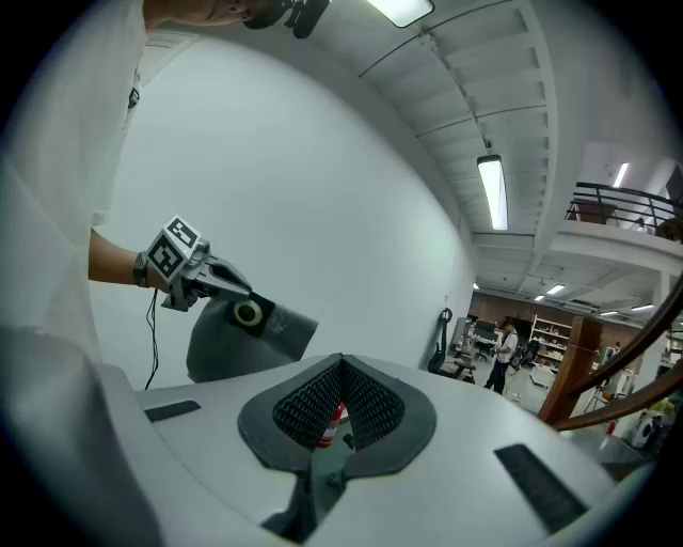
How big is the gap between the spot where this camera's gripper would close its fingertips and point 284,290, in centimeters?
63.5

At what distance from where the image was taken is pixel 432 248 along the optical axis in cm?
144.5

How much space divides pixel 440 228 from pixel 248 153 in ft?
5.58

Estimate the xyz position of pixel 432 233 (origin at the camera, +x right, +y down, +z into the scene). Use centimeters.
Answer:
(83.1, -37.6, 141.0)

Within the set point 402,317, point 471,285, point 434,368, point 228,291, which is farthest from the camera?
point 471,285

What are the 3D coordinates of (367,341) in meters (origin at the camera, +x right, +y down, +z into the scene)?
(0.153, 0.473, 1.063)

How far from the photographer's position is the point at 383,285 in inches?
42.25

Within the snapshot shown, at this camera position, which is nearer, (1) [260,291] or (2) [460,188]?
(1) [260,291]

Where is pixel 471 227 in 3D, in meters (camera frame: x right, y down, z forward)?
(2.114, -0.773, 2.267)

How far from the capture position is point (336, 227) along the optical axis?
795 mm

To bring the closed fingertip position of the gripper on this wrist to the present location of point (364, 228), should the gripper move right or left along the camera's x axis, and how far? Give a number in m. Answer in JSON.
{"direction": "right", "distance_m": 0.116}

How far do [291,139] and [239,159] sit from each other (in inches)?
9.98

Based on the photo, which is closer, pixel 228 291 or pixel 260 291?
pixel 228 291

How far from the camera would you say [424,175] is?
1.22 metres

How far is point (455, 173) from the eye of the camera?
1.36 meters

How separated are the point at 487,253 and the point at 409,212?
3.32 meters

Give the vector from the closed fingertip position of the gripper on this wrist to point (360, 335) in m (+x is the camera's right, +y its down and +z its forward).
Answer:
(0.103, 0.359, 0.906)

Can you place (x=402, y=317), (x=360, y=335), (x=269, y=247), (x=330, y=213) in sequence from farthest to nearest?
1. (x=402, y=317)
2. (x=360, y=335)
3. (x=330, y=213)
4. (x=269, y=247)

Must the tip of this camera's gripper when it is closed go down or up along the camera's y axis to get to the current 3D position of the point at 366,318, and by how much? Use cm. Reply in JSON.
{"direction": "down", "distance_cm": 24.5}

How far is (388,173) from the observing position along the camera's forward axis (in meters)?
0.96

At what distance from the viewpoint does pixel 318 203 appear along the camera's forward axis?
0.72 meters

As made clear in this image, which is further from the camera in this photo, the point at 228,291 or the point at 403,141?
the point at 403,141

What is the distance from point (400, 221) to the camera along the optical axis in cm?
109.0

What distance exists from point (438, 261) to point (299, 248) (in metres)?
1.45

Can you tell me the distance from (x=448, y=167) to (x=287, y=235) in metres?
1.73

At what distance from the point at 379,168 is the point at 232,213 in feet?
2.84

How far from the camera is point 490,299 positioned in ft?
17.62
